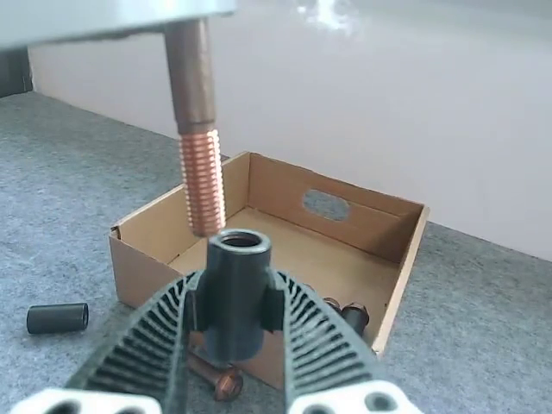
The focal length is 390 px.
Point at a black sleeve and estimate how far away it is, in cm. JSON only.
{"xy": [235, 260], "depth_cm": 10.6}
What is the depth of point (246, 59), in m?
0.477
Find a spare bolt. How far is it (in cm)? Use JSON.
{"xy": [216, 376], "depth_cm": 23.6}
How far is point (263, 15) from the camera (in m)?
0.443
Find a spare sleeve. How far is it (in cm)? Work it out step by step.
Pixel: (57, 318)
Endpoints: (57, 305), (58, 333)
Size in the image = √((58 - 57)² + (333 - 305)²) = 28 px
True size ≈ 1.9 cm
Depth = focal length · true size / size in the image = 390 · 1.9 / 28 = 26.5 cm
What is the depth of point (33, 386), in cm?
22.7
